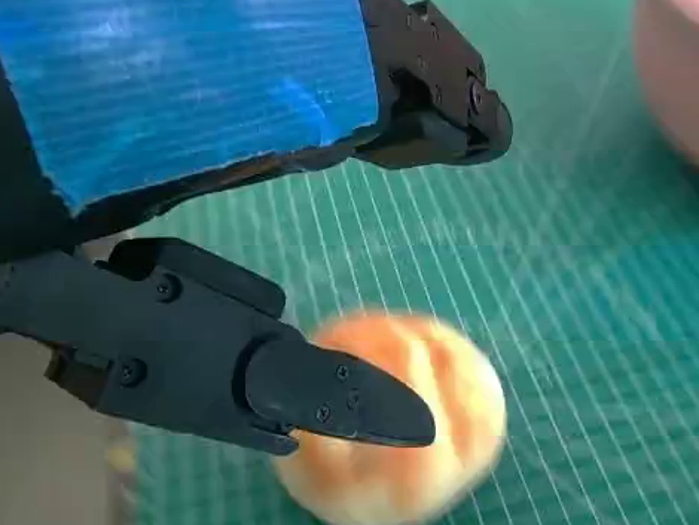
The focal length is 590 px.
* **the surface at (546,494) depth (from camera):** 193 millimeters
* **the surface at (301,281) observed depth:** 254 millimeters
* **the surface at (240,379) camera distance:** 93 millimeters
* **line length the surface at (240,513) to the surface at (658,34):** 251 millimeters
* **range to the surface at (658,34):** 242 millimeters
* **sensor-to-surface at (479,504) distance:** 192 millimeters
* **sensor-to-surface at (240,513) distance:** 194 millimeters
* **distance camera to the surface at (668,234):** 265 millimeters
